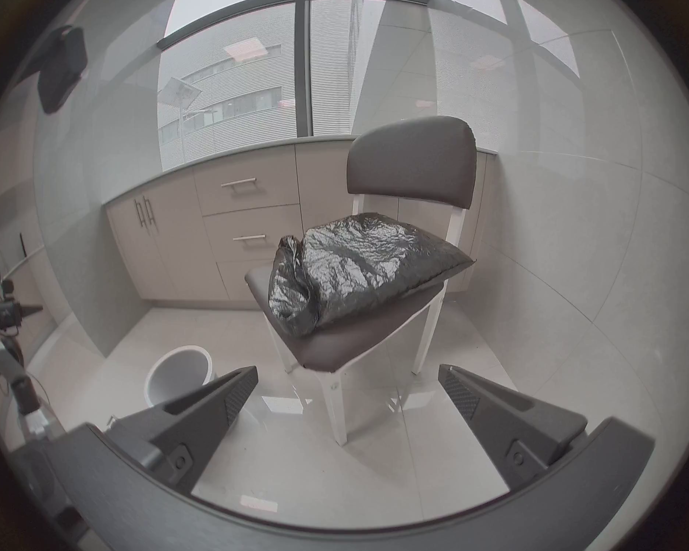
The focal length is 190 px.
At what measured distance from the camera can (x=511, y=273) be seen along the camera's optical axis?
58.4 cm

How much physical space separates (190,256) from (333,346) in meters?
0.926

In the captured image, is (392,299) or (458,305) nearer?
(392,299)

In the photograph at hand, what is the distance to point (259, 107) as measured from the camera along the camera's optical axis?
0.866 m

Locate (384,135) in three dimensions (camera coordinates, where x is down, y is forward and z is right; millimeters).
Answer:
(-365, 425, 105)

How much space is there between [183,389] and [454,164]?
986mm

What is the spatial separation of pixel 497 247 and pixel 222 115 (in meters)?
1.699

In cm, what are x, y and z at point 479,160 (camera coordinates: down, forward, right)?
(-45.4, 58.8, 53.9)

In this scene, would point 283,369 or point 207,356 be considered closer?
point 207,356

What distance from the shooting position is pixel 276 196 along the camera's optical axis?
0.663 meters

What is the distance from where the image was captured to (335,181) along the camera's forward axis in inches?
25.33

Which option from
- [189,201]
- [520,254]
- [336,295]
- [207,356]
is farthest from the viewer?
[189,201]

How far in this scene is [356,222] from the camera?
19.95 inches

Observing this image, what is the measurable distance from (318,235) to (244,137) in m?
1.083

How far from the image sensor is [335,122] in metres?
0.926

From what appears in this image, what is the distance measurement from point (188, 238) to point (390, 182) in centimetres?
88.7

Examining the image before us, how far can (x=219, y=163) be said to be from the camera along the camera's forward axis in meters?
0.581

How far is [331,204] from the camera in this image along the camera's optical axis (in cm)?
68.5

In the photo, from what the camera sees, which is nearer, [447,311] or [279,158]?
[279,158]

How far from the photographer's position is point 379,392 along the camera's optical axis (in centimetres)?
59.7

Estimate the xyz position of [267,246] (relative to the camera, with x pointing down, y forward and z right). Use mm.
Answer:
(-122, 764, -324)

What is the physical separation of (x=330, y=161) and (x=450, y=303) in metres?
0.946

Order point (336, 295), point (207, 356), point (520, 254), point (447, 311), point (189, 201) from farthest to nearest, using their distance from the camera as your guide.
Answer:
point (447, 311)
point (189, 201)
point (520, 254)
point (207, 356)
point (336, 295)
